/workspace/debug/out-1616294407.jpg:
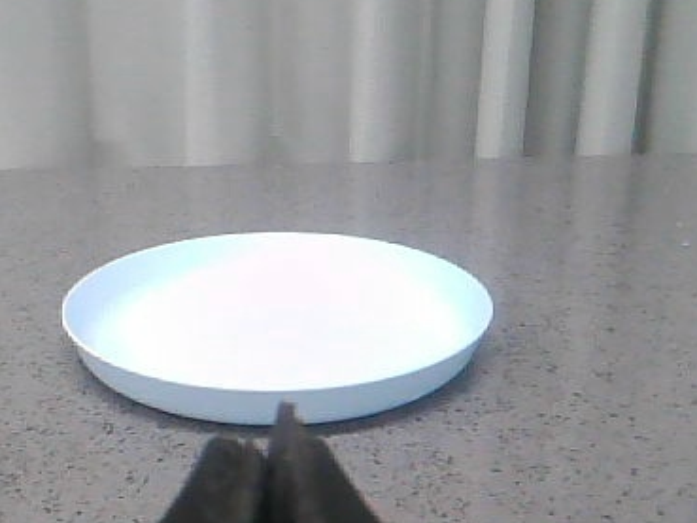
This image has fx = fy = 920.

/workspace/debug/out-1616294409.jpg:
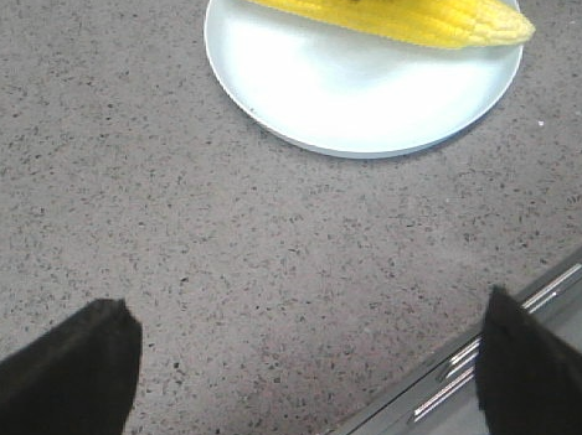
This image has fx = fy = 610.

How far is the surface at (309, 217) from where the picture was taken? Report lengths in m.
0.315 m, roughly.

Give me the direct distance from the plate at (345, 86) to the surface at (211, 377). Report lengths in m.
It's about 0.177 m.

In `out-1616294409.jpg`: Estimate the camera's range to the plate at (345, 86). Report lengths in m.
Depth: 0.349 m.

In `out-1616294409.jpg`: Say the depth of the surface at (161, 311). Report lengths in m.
Approximately 0.295 m.

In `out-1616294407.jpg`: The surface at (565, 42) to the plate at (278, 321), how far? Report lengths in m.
I get 0.448 m.

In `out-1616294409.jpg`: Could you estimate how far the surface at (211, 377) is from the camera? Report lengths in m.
That's 0.280 m.

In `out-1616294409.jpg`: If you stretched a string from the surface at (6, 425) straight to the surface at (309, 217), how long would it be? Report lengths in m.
approx 0.242 m

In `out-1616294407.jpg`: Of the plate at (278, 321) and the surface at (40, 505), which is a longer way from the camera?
The plate at (278, 321) is the more distant one.

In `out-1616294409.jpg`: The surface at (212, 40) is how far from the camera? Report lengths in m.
I'd say 0.354 m.

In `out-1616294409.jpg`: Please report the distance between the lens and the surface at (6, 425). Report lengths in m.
Roughly 0.080 m from the viewpoint.

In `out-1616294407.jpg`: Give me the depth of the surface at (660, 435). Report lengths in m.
I'd say 0.335 m.

